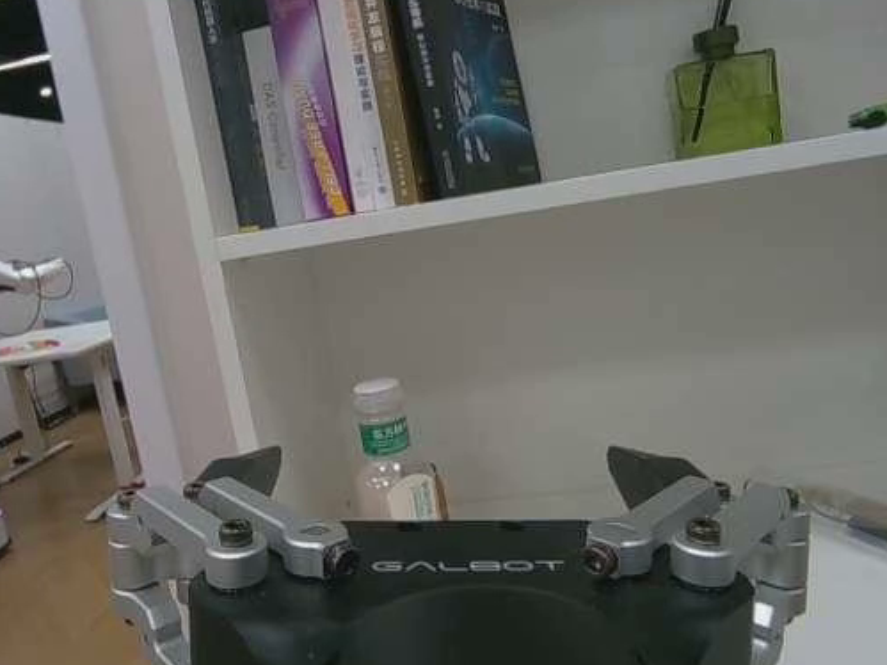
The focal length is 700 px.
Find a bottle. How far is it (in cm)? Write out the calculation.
Pixel: (729, 111)
Endpoints: (674, 94), (776, 85)
Apparent size = √((776 − 674)² + (94 − 85)²) = 102 px
True size ≈ 9.2 cm
Depth = focal length × true size / apparent size = 700 × 9.2 / 102 = 63.1 cm
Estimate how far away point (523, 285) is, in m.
0.760
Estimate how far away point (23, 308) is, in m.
4.203
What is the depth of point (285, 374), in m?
0.656
